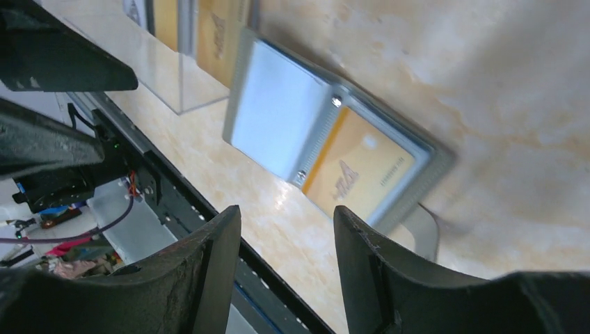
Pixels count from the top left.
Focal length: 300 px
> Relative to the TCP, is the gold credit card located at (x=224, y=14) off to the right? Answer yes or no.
no
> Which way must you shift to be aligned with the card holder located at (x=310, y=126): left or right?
right
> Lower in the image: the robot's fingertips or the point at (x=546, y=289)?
the point at (x=546, y=289)
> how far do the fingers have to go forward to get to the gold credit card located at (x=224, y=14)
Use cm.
about 15.4 centimetres
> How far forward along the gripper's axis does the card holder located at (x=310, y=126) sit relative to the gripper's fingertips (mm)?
about 76 millimetres
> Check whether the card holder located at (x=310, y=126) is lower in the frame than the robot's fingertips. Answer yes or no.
no
